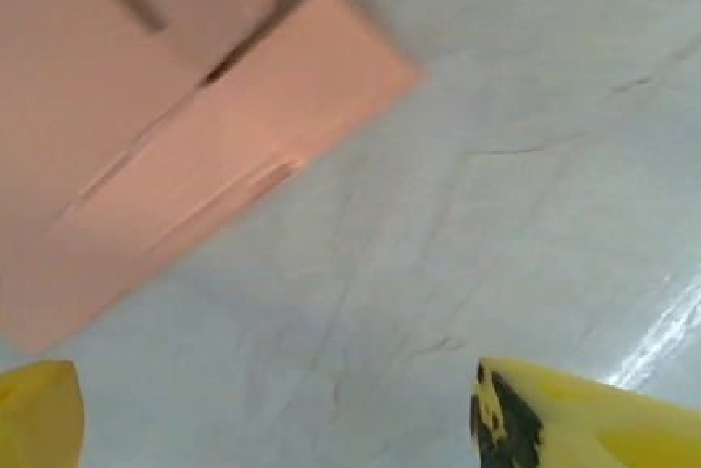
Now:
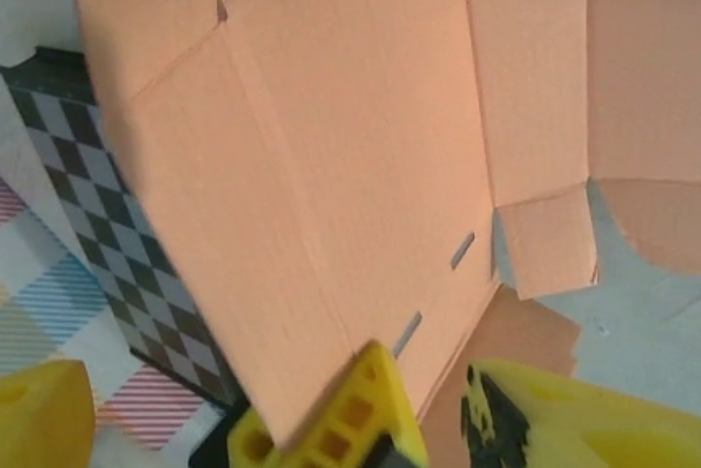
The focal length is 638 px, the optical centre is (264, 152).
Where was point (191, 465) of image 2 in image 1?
out of view
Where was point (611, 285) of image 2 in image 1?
out of view
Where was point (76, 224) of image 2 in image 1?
out of view
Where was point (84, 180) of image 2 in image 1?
out of view
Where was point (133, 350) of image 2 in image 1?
out of view
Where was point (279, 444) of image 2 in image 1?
out of view
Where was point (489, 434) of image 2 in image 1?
on the gripper
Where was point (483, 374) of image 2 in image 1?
on the gripper
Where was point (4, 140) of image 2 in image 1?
out of view
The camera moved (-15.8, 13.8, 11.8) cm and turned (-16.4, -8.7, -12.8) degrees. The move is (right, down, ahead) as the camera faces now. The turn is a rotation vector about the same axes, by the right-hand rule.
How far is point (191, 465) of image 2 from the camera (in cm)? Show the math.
In image 1: out of view, so can't triangulate
Estimated depth ≈ 18.6 cm
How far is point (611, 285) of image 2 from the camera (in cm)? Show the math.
In image 1: out of view, so can't triangulate
Estimated depth ≈ 30.8 cm
